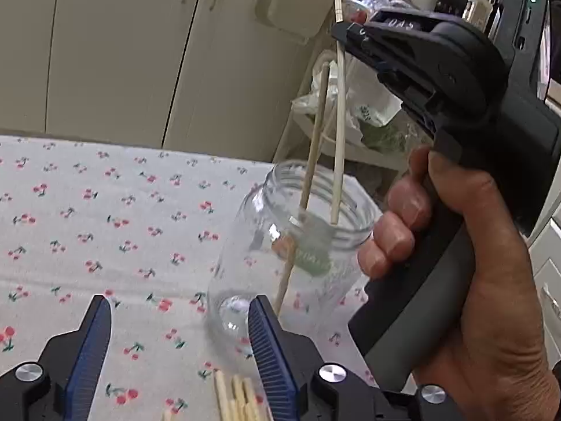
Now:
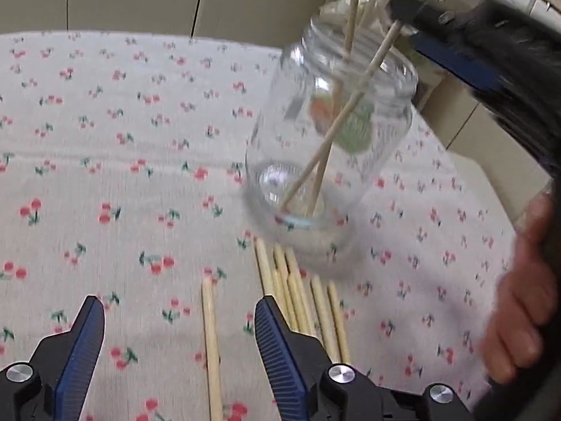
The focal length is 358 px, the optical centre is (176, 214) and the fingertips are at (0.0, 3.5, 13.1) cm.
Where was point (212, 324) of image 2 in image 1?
out of view
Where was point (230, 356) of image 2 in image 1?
out of view
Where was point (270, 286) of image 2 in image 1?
[227, 416]
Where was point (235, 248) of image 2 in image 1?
[195, 379]
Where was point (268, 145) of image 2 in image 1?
[231, 272]
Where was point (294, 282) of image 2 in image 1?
[250, 411]
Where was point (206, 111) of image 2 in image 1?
[173, 235]
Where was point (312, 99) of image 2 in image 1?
[272, 237]
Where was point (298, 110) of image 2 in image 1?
[260, 243]
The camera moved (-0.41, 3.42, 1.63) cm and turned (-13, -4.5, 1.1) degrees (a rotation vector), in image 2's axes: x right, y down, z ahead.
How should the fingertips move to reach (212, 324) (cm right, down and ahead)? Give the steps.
Match in image 1: out of view, so can't triangulate
Depth by eye ≈ 17.4 cm
Right of the camera ≈ 1.8 cm
Down from the camera ≈ 5.6 cm
Offset = (right, down, depth) - fingertips = (1.8, 5.6, 17.4) - (0.0, 3.5, 13.1) = (1.8, 2.1, 4.3) cm
Is that point where the fingertips would close? no
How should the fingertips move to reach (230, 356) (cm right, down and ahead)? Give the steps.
Match in image 1: out of view, so can't triangulate
Depth by eye ≈ 16.6 cm
Right of the camera ≈ 2.7 cm
Down from the camera ≈ 7.1 cm
Offset = (right, down, depth) - fingertips = (2.7, 7.1, 16.6) - (0.0, 3.5, 13.1) = (2.7, 3.6, 3.5) cm
Is that point where the fingertips would close? no
